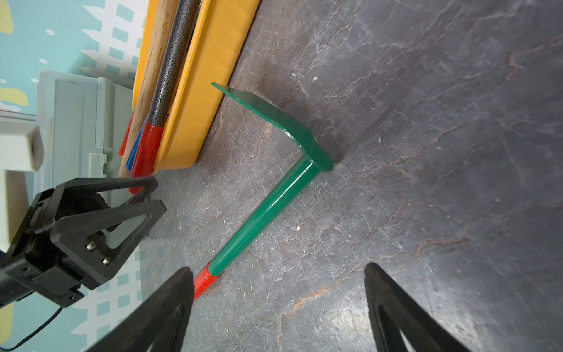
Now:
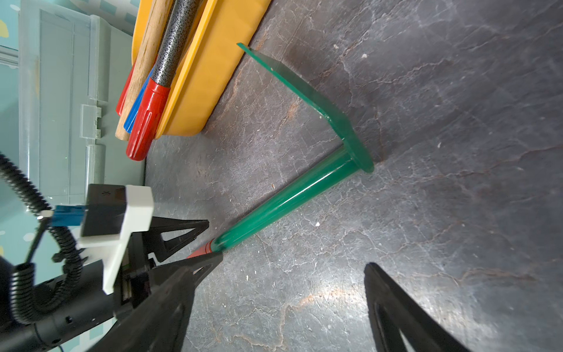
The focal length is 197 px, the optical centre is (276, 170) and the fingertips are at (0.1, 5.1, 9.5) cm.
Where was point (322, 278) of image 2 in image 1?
[308, 279]
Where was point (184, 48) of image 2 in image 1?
[174, 93]
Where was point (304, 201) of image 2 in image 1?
[283, 208]
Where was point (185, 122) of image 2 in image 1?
[180, 155]
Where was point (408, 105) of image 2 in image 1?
[352, 111]
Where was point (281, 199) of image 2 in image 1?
[262, 209]
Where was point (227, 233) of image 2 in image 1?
[221, 252]
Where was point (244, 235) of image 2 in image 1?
[237, 251]
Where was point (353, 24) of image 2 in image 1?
[304, 56]
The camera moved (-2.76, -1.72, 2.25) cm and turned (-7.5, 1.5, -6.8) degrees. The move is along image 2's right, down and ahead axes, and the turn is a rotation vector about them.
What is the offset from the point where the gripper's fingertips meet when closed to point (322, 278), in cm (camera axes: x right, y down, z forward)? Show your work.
Match in image 1: (308, 279)
Lens distortion: small
Corrected for the turn = (308, 279) rotated by (7.5, -1.5, 6.8) degrees = (290, 250)
Parallax in x = 290 − 322 = -32 px
Pixels from centre = 290 − 276 = 14 px
Depth = (focal length × move right − pixels from centre × move ahead) / parallax = (197 × (-2.76) − 14 × 2.25) / (-32) = (-543.72 − 31.5) / (-32) = -575.22 / (-32) = 18.0 cm
Right of the camera ≈ 4.2 cm
Down from the camera ≈ 9.2 cm
Offset = (right, down, depth) − fingertips = (4.2, 9.2, 18.0) − (0.1, 5.1, 9.5) = (4.1, 4.1, 8.5) cm
Is that point where the fingertips would close? no
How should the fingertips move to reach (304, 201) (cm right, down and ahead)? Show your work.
Match in image 1: (283, 208)
Lens distortion: small
Corrected for the turn = (283, 208) rotated by (7.5, -1.5, 6.8) degrees = (275, 182)
Parallax in x = 275 − 304 = -29 px
Pixels from centre = 275 − 276 = -1 px
Depth = (focal length × move right − pixels from centre × move ahead) / parallax = (197 × (-2.76) − (-1) × 2.25) / (-29) = (-543.72 − (-2.25)) / (-29) = -541.47 / (-29) = 18.7 cm
Right of the camera ≈ 2.6 cm
Down from the camera ≈ 2.8 cm
Offset = (right, down, depth) − fingertips = (2.6, 2.8, 18.7) − (0.1, 5.1, 9.5) = (2.5, -2.3, 9.2) cm
Is that point where the fingertips would close? no
